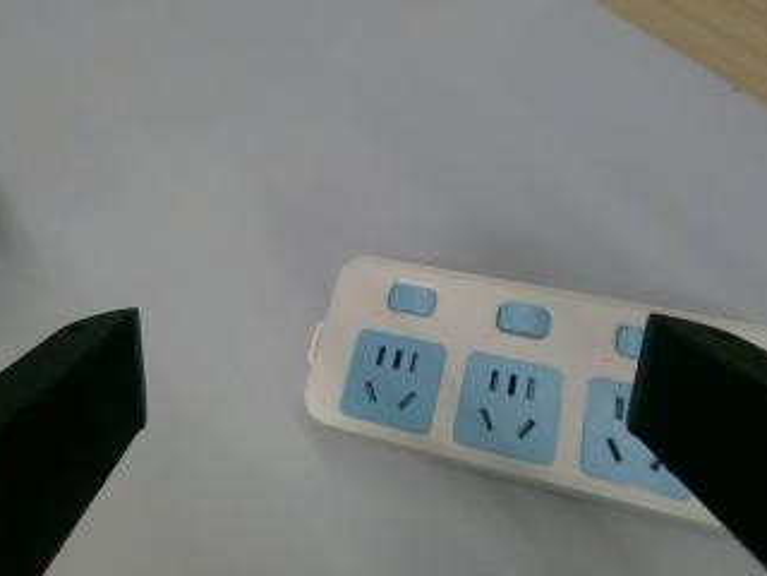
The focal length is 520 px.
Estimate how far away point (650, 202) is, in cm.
23.3
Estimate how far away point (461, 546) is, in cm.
19.5
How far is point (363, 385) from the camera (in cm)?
19.5
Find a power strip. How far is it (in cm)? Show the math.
Location: (475, 368)
Endpoints: (529, 478), (572, 294)
Size in the image = sqrt((572 - 529)^2 + (478 - 294)^2) = 189 px
Actual size ≈ 6.9 cm
Distance from the camera = focal length * actual size / size in the image = 520 * 6.9 / 189 = 19.0 cm
